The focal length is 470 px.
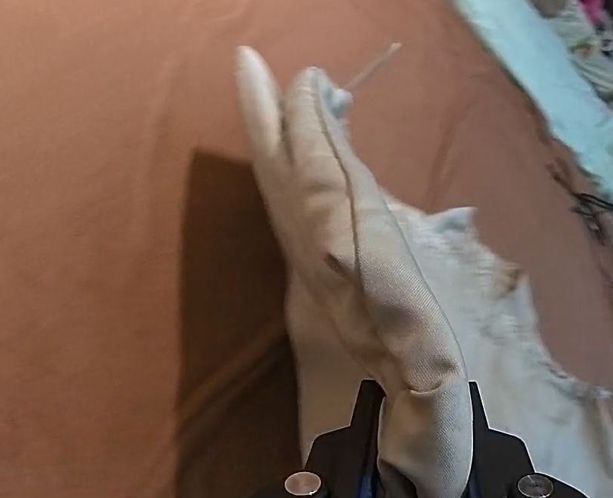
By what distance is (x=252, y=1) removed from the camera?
1.422ft

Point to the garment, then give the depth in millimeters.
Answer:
(397, 307), 95 millimeters

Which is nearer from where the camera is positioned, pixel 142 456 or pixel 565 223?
pixel 142 456

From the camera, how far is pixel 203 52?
0.364 meters

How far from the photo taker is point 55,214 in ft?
0.773

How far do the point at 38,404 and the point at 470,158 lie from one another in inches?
23.46

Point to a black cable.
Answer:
[587,201]

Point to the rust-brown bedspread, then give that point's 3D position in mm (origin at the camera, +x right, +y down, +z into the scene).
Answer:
[30, 125], at (-170, -74, 241)

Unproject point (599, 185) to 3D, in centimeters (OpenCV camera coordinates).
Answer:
(80.0, -19.0, 110.4)

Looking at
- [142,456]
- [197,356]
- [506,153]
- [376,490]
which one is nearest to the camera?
[376,490]

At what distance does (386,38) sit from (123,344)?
53.6 cm

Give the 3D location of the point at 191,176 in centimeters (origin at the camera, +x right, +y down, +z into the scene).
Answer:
(-8.0, -4.9, 31.1)

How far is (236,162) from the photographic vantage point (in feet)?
1.123

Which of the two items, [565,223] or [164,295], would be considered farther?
[565,223]

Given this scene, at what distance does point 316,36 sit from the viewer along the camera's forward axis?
0.482 meters

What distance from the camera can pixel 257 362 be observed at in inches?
11.25

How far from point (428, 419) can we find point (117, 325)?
0.201m

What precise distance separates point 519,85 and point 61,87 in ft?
3.129

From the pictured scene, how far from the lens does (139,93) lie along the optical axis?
0.306m

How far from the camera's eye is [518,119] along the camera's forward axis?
843 millimetres
